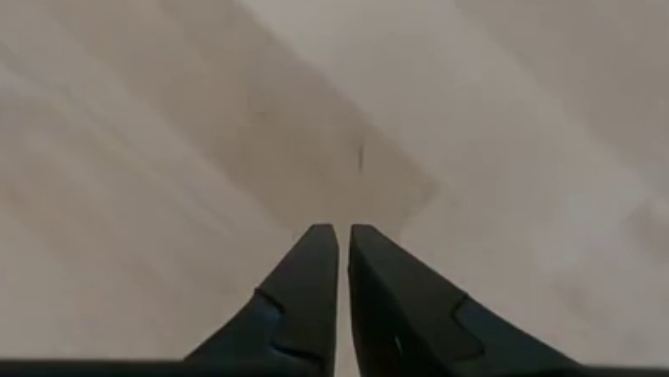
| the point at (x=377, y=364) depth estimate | 8.6cm |
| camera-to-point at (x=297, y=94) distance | 18.4cm |
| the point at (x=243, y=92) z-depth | 18.5cm |
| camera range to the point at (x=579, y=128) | 18.2cm |
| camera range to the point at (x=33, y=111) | 18.9cm |
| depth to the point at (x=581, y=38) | 17.7cm |
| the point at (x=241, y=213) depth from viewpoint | 19.3cm |
